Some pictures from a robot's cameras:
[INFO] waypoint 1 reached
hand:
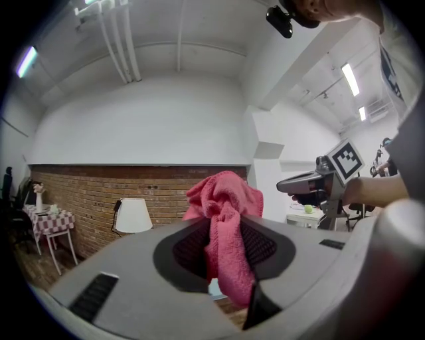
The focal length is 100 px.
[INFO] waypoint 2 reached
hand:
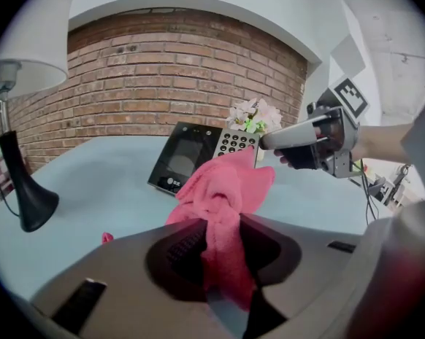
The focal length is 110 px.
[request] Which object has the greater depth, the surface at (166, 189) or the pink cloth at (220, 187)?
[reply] surface at (166, 189)
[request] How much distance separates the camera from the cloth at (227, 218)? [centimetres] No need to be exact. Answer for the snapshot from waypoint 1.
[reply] 10
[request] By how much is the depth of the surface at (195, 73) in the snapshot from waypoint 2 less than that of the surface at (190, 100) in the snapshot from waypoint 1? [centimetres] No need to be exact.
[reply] 71
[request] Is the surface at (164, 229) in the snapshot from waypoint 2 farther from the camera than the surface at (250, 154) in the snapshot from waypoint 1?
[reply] Nope
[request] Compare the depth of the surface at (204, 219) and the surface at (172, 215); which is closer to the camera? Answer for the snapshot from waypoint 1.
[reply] surface at (204, 219)
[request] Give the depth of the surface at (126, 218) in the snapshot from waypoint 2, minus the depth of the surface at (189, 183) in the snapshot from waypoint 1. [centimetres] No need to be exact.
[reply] -91
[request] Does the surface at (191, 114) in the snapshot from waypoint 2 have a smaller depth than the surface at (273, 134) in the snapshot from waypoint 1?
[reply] Yep
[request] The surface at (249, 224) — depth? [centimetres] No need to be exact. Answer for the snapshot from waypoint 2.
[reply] 8
